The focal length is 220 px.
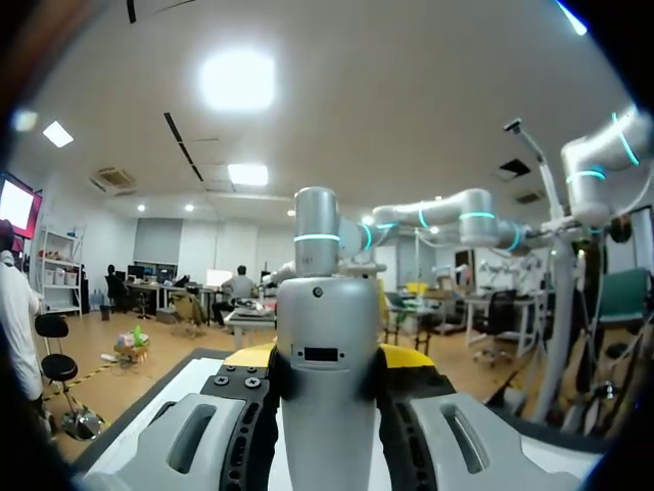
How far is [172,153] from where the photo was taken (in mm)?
2141

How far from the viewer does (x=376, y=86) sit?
144.1 cm

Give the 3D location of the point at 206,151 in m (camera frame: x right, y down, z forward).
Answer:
(-1.664, -1.344, 2.297)

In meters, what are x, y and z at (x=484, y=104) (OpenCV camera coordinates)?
(1.461, -1.423, 1.311)

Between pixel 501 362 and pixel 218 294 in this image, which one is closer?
pixel 501 362

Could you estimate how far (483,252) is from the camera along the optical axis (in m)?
3.909

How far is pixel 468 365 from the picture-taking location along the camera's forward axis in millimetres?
1916

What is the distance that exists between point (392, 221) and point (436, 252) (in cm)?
500.4

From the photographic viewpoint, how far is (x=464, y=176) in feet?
9.029

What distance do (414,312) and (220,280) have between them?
3.755 meters

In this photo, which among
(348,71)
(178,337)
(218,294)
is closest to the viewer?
(348,71)

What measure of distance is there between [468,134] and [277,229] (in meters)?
4.255

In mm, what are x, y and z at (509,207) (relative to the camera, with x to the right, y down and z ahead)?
(3938, -1027, 3555)

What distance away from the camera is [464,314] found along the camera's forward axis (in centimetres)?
371.6

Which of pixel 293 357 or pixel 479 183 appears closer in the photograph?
pixel 293 357

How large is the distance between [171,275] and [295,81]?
478.3 centimetres

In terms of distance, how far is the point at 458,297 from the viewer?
3.682 m

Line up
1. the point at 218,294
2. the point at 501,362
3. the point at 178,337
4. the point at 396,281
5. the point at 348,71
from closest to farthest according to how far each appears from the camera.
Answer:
the point at 348,71 → the point at 501,362 → the point at 178,337 → the point at 218,294 → the point at 396,281

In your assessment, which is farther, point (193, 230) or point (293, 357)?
point (193, 230)

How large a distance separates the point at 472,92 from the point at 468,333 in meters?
3.197

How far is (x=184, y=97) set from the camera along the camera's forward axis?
129.1 centimetres

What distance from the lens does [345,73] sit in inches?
51.85

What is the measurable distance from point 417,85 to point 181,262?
5.361 m
